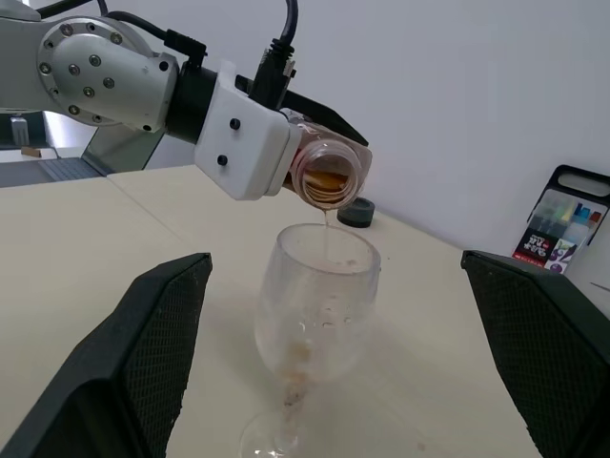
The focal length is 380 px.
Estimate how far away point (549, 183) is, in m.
0.536
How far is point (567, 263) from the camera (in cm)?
51.8
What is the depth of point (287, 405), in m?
0.290
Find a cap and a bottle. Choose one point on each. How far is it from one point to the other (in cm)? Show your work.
Cap: at (356, 215), depth ≈ 63.8 cm
Bottle: at (331, 152), depth ≈ 19.7 cm
Gap in the image plane ≈ 8.1 cm
Depth gap = 63.8 − 19.7 = 44.1 cm
Straight-line distance = √(gap in the image plane² + depth gap²) = √(8.1² + 44.1²) = 44.8 cm
